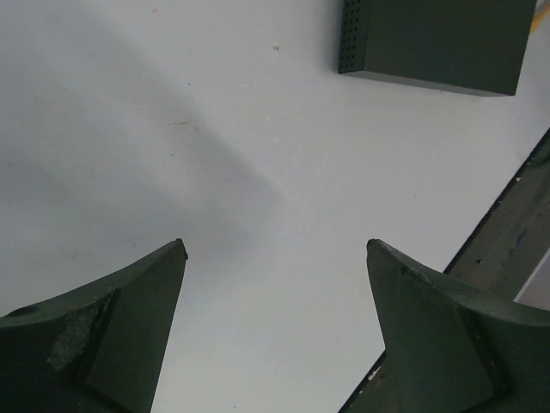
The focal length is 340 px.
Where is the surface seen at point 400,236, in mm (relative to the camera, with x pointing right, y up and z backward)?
(99, -26, -269)

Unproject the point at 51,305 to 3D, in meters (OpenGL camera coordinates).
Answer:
(-0.055, -0.025, -0.079)

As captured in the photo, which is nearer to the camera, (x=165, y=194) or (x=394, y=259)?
(x=394, y=259)

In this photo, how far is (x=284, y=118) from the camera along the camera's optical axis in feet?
0.663

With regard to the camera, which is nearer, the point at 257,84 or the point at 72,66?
the point at 72,66

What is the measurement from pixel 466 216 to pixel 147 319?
293mm

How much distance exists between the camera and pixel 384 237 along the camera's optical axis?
0.261m

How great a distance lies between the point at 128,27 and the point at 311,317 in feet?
0.699

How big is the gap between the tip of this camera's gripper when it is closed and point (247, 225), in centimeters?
5.9

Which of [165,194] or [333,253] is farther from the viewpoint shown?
[333,253]

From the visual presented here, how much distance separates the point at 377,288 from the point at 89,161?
0.147 m

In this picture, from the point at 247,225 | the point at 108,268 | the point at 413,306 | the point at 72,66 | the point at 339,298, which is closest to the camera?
the point at 413,306

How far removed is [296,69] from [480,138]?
0.630 feet

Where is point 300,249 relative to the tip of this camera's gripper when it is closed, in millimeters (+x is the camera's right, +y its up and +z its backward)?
(17, -13, -78)

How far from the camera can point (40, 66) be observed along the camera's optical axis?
145 mm

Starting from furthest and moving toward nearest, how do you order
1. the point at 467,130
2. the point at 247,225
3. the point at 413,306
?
the point at 467,130 > the point at 247,225 > the point at 413,306

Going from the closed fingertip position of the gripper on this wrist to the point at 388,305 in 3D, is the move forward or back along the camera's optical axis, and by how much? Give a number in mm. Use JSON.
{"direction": "back", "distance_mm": 28}

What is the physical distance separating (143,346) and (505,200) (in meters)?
0.350

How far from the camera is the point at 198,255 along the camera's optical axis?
195 mm

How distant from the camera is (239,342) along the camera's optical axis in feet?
0.723

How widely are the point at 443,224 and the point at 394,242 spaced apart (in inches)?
2.30

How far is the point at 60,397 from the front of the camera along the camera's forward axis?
67mm

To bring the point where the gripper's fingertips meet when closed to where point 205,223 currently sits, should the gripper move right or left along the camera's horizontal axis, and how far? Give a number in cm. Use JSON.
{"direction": "left", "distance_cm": 4.1}

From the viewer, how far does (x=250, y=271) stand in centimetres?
21.3

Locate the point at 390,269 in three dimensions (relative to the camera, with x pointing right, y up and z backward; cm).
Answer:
(4.0, -2.4, -11.9)

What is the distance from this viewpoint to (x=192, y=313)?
0.659 feet

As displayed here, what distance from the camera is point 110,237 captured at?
0.172 metres
